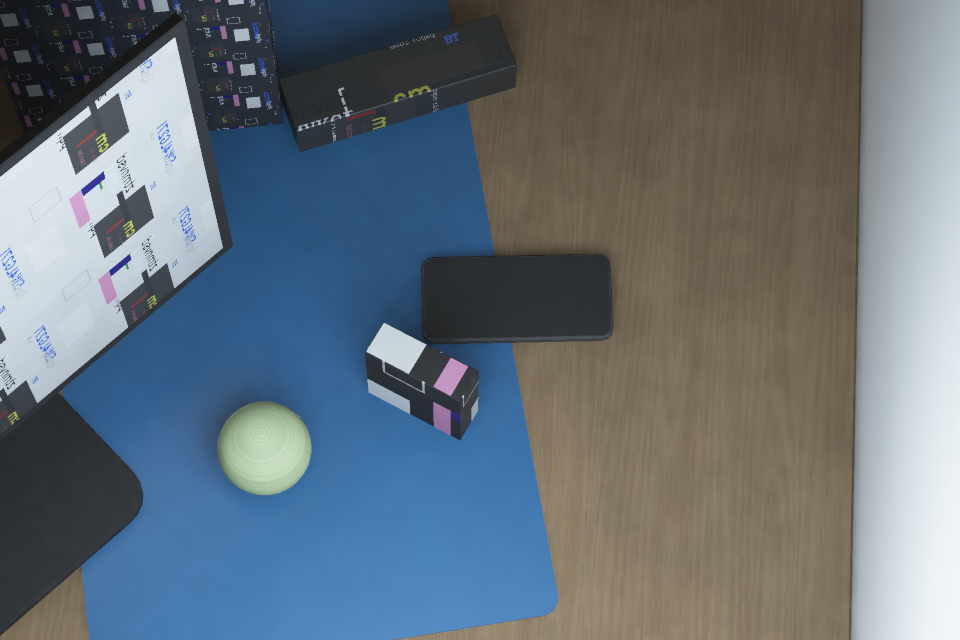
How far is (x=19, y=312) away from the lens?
148.9 centimetres

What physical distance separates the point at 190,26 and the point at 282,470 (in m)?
0.319

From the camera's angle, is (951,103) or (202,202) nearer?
(951,103)

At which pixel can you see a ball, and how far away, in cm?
(264,448), 163.2 cm

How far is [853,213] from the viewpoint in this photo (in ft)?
5.833

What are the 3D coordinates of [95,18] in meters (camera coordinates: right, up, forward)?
(-0.266, 0.209, 1.621)

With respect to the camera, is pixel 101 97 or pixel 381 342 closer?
pixel 101 97

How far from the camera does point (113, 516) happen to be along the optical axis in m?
1.670

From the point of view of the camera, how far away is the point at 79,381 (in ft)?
5.640

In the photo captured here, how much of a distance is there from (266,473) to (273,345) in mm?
130

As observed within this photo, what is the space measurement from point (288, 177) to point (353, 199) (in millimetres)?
53

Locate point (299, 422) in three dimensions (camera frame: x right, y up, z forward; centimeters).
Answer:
(-12.8, -7.3, 165.6)

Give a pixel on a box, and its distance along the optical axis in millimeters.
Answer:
[422,381], 1634 millimeters

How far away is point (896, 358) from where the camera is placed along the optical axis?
5.111ft

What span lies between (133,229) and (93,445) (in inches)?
8.96

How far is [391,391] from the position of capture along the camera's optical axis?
5.536ft

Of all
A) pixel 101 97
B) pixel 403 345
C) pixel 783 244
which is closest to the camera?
pixel 101 97

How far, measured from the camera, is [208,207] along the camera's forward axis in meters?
1.591

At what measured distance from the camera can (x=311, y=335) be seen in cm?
173.4
